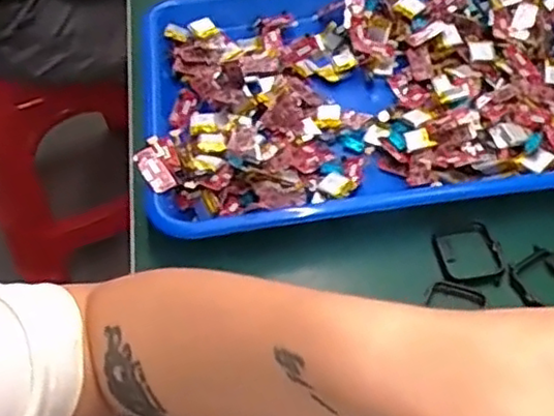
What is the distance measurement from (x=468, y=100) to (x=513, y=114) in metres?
0.032

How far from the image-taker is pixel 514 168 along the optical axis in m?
0.439

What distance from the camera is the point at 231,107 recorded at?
1.644ft

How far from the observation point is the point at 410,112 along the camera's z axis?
479mm

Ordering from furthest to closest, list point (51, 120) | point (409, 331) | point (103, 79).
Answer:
1. point (51, 120)
2. point (103, 79)
3. point (409, 331)

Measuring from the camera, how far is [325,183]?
1.494ft

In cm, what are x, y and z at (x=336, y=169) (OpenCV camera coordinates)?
(4.0, -2.6, 46.9)

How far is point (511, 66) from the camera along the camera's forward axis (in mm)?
503

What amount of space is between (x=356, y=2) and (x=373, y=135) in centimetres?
13.7

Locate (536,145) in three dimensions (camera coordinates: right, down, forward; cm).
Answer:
(17.0, -4.1, 45.5)

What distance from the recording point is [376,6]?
55.9 centimetres

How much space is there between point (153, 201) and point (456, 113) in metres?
0.208

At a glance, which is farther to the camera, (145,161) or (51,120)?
(51,120)

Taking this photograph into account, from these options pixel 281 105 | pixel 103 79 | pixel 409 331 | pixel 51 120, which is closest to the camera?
pixel 409 331

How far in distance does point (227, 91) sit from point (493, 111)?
18.8cm

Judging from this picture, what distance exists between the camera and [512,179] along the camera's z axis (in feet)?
1.430

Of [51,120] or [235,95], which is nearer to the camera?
[235,95]

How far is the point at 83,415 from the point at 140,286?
6.6cm

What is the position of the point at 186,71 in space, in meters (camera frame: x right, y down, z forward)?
(-0.070, -0.105, 0.545)

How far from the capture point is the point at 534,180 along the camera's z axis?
0.435 m

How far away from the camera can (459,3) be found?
554 millimetres

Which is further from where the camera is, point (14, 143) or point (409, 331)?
point (14, 143)

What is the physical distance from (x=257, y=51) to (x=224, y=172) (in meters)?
0.139
